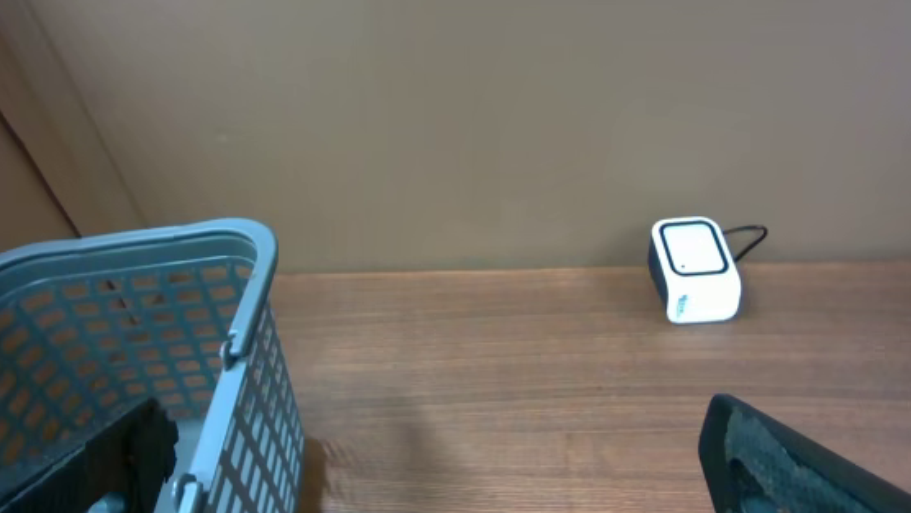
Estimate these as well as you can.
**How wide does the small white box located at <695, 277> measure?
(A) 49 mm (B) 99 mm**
B

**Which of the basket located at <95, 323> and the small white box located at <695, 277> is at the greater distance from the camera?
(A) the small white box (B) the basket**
A

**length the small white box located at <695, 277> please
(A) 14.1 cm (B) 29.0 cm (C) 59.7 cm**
A

